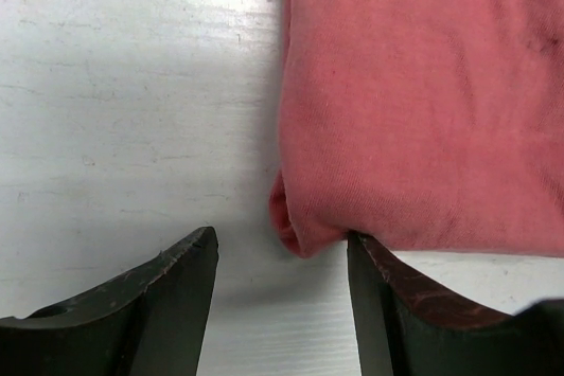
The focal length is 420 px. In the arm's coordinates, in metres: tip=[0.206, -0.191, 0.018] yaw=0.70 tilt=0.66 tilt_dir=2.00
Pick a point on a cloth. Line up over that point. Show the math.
Cloth: at (462, 102)
Going straight down, the gripper lands at: (280, 237)
Gap right in the picture: about 0.061 m
Gap up in the picture: about 0.048 m
Picture right, in the arm's axes = (cos(yaw), sin(yaw)) = (cos(0.70), sin(0.70)) = (0.765, 0.644)
Picture up, in the arm's axes = (-sin(yaw), cos(yaw)) = (-0.644, 0.765)
Move = gap right * picture right + gap up * picture up = 0.061 * (0.765, 0.644) + 0.048 * (-0.644, 0.765) = (0.016, 0.076) m
Target = tip + move = (0.206, -0.191) + (0.016, 0.076) = (0.222, -0.115) m
Length of the move = sqrt(0.016^2 + 0.076^2) = 0.078 m
Lined up before moving (within 0.02 m)? 0.078 >= 0.02, so no
